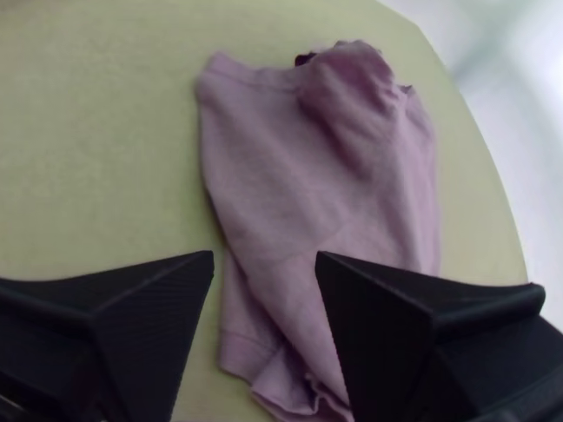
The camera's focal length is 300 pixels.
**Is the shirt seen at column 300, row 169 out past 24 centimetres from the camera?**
no

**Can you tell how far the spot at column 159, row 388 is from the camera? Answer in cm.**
around 6.4 centimetres

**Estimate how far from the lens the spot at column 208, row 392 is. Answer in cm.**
around 13.0 centimetres

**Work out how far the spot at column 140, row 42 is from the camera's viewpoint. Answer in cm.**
around 19.4 centimetres

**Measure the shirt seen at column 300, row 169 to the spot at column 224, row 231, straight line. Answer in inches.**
around 2.1 inches

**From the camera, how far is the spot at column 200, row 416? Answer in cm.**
around 12.2 centimetres

